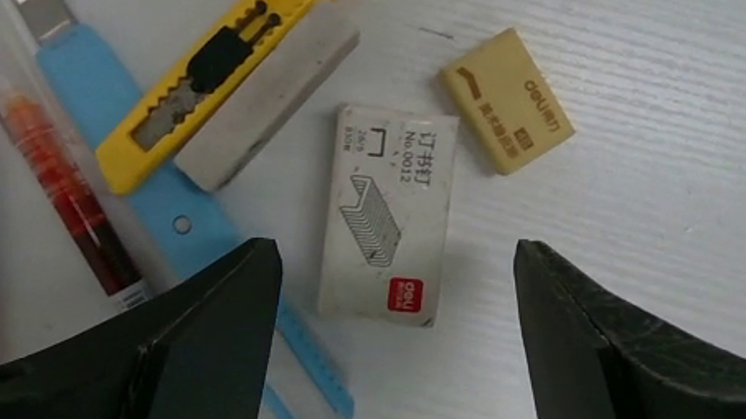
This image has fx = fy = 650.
1. After a quarter turn to the right, which edge would the small beige eraser block @ x=505, y=99 be closer to, the top or bottom?
bottom
2. If one sentence says the small beige eraser block @ x=505, y=99 is not left of centre and another says the small beige eraser block @ x=505, y=99 is not right of centre, which sentence is wrong, the second or the first?
the second
3. Which of the small beige eraser block @ x=505, y=99 or the white eraser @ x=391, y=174 leaves more empty space between itself and the bottom of the image?
the small beige eraser block
